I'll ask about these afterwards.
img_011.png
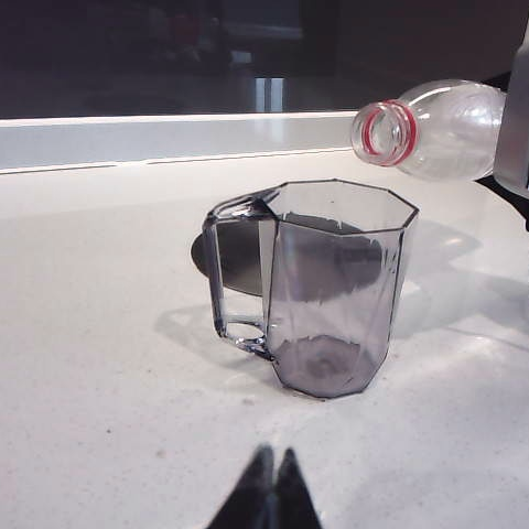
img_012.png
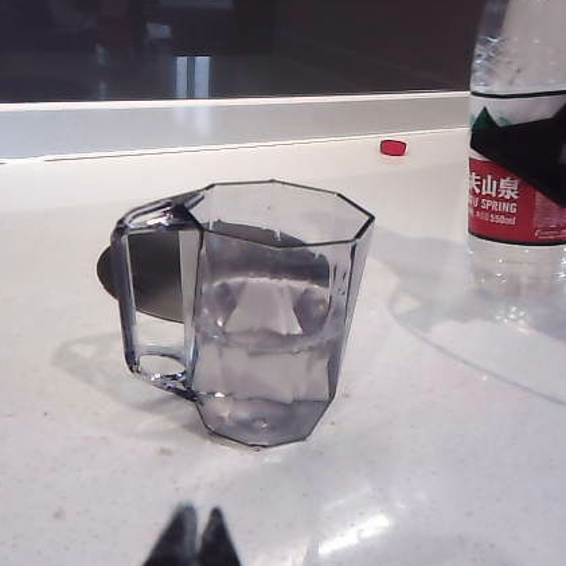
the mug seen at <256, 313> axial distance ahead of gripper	14.3cm.
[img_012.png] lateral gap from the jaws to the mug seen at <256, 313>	0.6cm right.
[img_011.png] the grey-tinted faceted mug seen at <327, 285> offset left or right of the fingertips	0.9cm right.
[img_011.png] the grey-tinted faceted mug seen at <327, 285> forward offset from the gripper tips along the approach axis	14.3cm.
